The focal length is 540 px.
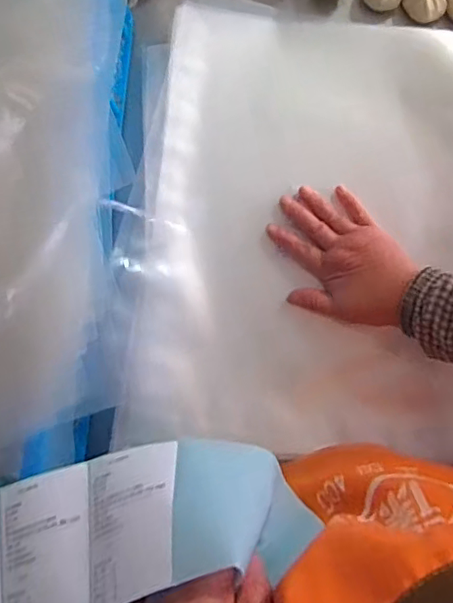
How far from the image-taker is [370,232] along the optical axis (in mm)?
518

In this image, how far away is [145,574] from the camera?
0.339 meters

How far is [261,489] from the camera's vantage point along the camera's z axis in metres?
0.378

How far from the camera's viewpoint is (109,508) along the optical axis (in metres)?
0.372

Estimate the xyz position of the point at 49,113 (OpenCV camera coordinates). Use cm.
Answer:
(-15.2, -16.3, 44.4)

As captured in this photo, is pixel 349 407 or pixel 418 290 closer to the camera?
pixel 418 290

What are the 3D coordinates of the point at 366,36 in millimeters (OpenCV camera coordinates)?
(156, -291, 533)

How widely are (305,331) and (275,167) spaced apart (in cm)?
17.0

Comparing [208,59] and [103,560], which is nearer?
[103,560]

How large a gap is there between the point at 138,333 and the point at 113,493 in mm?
171

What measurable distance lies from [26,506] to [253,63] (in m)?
0.439

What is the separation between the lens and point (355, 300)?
0.510 meters

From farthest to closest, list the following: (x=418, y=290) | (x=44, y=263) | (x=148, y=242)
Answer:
(x=148, y=242), (x=418, y=290), (x=44, y=263)

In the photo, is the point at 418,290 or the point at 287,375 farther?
the point at 287,375

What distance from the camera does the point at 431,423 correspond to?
54.4 cm

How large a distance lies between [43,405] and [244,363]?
185mm

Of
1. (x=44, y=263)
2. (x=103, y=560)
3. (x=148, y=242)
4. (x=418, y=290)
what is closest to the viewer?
(x=103, y=560)

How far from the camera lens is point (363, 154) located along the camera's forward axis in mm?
544

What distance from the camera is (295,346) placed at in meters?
0.537

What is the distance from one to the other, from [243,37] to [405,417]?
0.422 m

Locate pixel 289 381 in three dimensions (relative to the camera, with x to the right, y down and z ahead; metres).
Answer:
(0.061, 0.066, 0.530)

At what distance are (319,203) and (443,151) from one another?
5.69 inches

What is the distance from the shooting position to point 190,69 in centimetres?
54.7
